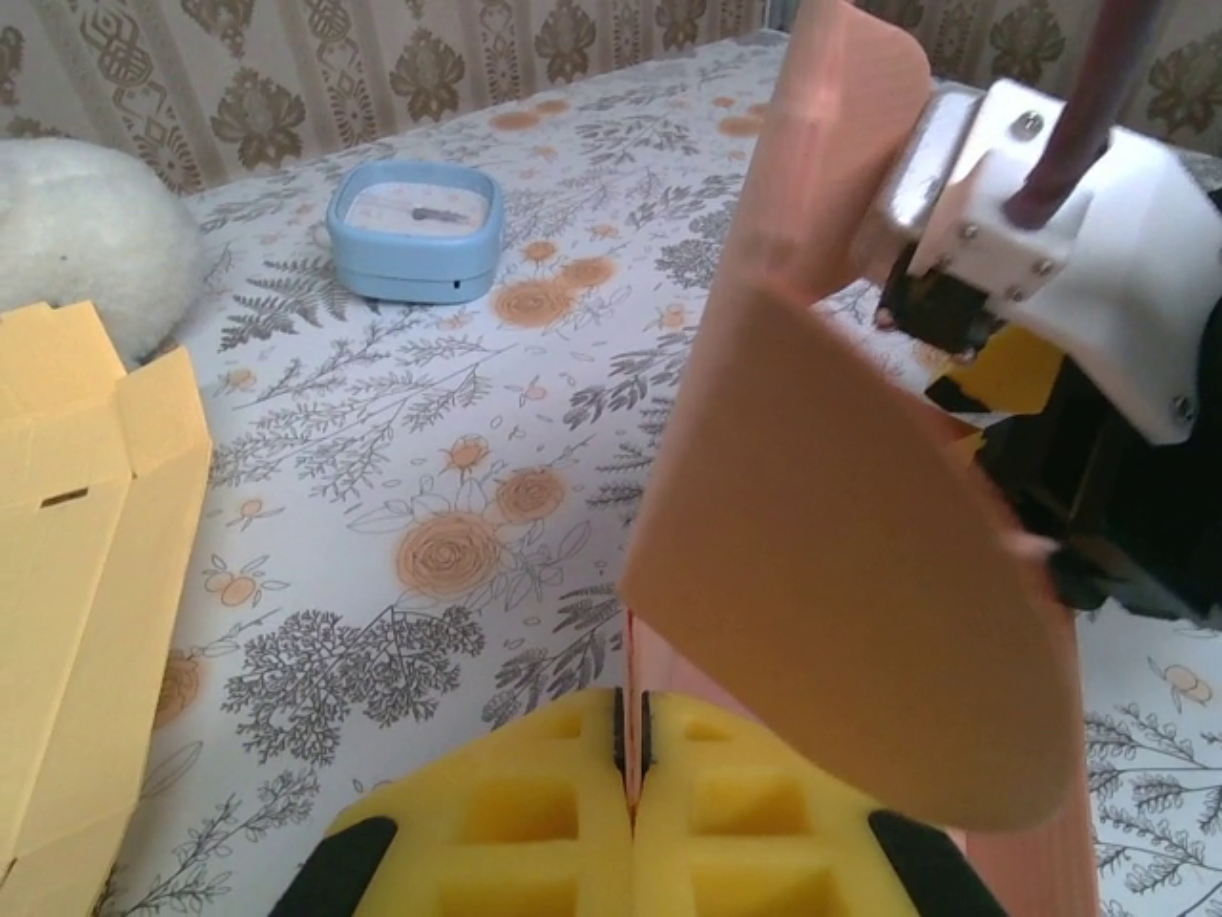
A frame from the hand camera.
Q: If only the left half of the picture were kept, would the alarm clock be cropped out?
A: no
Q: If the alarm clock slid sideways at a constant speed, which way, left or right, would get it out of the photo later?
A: right
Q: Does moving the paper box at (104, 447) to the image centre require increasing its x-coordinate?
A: yes
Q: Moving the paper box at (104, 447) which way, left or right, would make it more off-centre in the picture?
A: left
